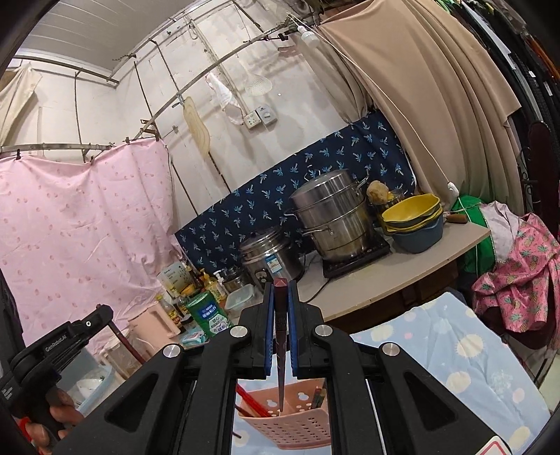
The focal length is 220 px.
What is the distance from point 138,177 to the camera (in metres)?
1.053

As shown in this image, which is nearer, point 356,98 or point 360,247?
point 360,247

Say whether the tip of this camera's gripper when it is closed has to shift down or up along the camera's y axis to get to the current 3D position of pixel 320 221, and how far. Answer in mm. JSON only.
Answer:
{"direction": "up", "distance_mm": 86}

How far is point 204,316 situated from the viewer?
0.755 meters

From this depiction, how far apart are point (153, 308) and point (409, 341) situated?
2.668 feet

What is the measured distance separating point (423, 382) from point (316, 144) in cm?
112.5

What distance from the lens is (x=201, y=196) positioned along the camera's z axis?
4.340 ft

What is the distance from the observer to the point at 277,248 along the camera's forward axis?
948 millimetres

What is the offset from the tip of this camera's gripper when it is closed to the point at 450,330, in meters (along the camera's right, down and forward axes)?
(0.365, 0.168, 0.200)

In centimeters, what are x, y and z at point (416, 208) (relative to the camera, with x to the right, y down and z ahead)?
(52.3, -10.6, 72.0)

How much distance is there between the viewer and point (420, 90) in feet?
2.309

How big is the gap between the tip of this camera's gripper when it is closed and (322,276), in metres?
0.795

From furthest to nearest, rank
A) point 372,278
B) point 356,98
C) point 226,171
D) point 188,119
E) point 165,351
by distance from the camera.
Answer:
point 226,171 > point 188,119 > point 356,98 > point 372,278 > point 165,351

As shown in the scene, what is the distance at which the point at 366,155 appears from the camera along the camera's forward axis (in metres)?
0.993

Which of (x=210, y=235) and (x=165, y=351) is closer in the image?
(x=165, y=351)

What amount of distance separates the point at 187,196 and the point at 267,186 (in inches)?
23.07

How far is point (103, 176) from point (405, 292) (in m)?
1.564

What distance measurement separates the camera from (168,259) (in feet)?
3.980

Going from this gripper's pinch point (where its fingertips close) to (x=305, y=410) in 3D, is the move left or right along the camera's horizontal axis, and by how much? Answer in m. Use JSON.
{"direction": "right", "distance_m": 0.041}

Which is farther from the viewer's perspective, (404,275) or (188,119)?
(188,119)

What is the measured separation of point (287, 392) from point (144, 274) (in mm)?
1032

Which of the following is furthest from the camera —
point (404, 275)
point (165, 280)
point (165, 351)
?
point (165, 280)

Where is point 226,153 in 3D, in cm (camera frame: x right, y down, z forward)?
(-33.7, -50.3, 123.2)

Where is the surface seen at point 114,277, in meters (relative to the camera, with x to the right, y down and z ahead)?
(-0.767, 0.191, 0.769)

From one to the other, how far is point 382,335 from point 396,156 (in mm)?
832

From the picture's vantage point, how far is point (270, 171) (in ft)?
3.630

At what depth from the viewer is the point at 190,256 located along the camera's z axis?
1336 millimetres
